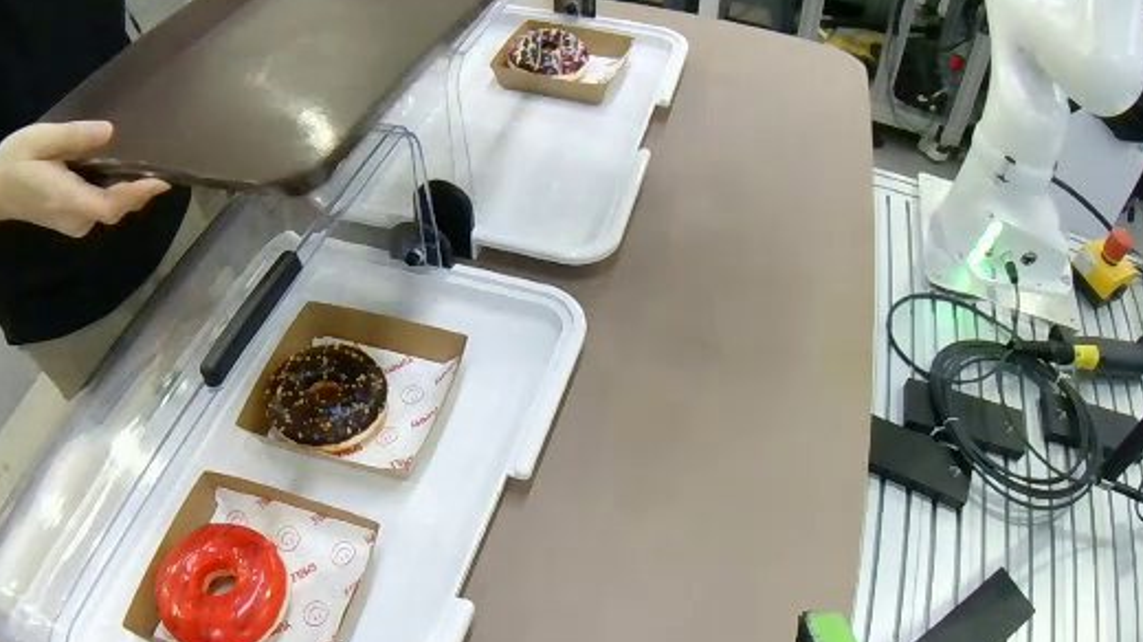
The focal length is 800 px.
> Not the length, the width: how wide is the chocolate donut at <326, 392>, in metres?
approximately 0.093 m
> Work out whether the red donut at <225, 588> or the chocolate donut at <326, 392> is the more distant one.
the chocolate donut
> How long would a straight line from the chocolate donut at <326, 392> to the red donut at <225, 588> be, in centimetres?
approximately 16.9 cm
